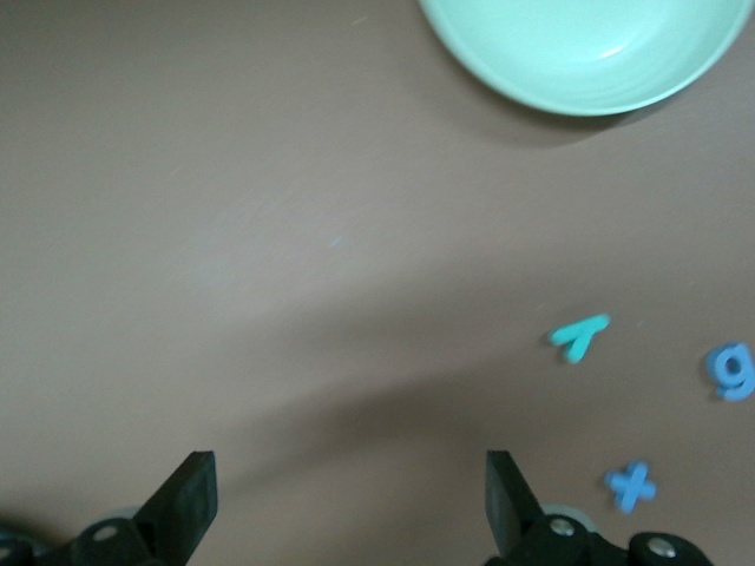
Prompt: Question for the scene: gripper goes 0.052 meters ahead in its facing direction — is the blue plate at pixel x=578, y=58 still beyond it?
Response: Yes.

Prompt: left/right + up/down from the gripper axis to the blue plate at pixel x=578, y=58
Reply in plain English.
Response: In gripper coordinates, pointing the fingers straight at the blue plate at pixel x=578, y=58 calls for a shift of 5.1 inches right and 7.5 inches up.

